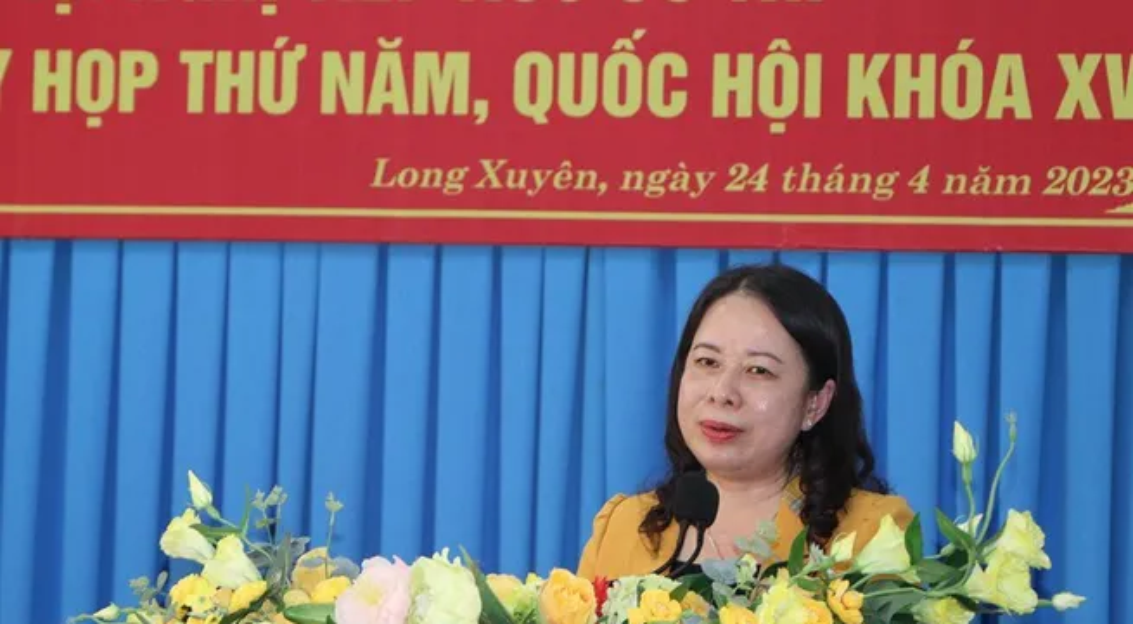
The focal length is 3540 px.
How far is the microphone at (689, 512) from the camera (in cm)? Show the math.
Opposite edges: (696, 470), (681, 575)
True size across the view ≈ 9.7 cm
Size in pixels = √((696 - 681)² + (575 - 470)²) = 106 px
Depth = focal length · true size / size in pixels = 3540 · 9.7 / 106 = 323.9 cm
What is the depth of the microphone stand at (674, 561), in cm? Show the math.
Opposite edges: (688, 523), (660, 574)
True size across the view ≈ 5.4 cm
Size in pixels = √((688 - 660)² + (574 - 523)²) = 58 px
Depth = focal length · true size / size in pixels = 3540 · 5.4 / 58 = 329.6 cm
